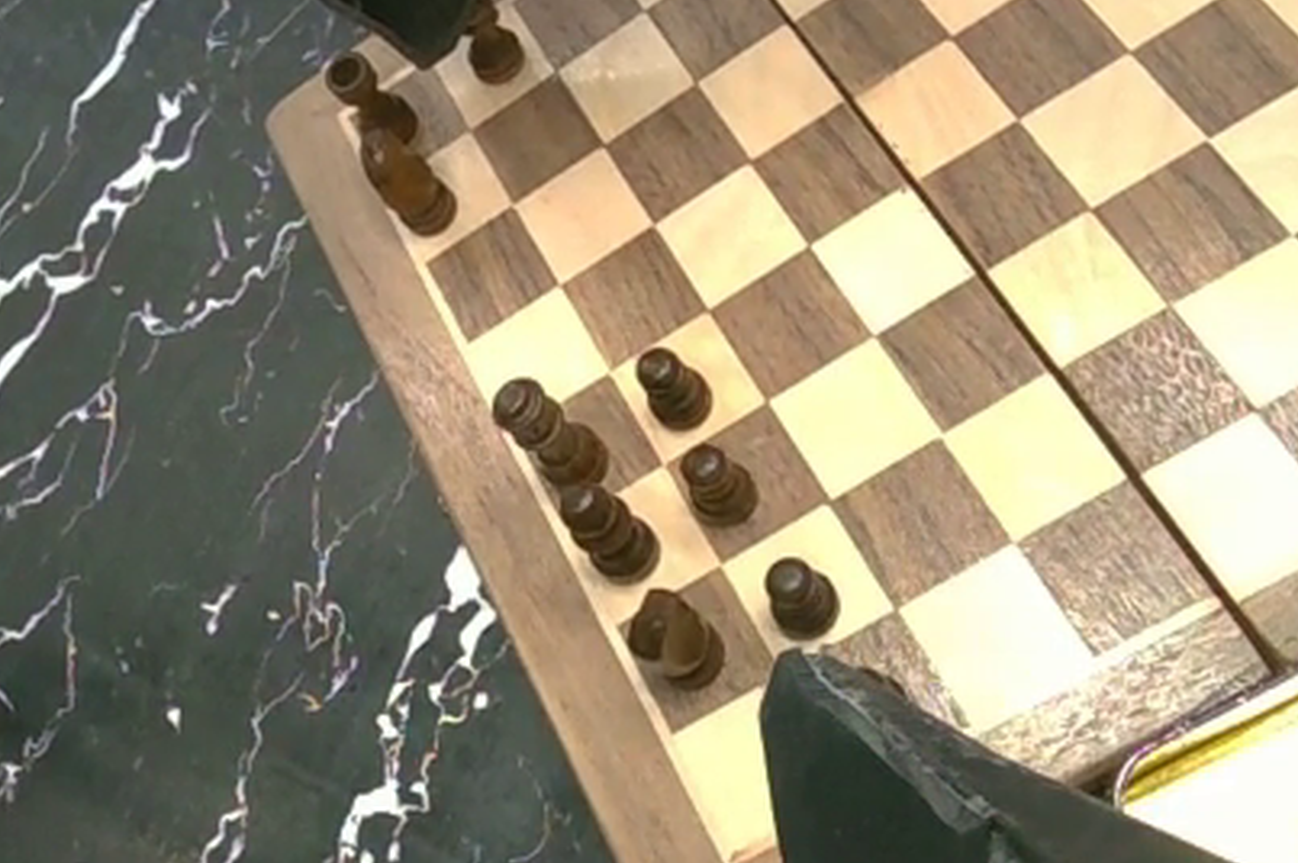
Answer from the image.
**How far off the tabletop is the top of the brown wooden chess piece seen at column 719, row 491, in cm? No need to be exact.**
5

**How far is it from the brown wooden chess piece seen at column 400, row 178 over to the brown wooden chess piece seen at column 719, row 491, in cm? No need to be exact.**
12

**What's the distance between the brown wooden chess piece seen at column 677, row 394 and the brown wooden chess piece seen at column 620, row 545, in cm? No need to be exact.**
4

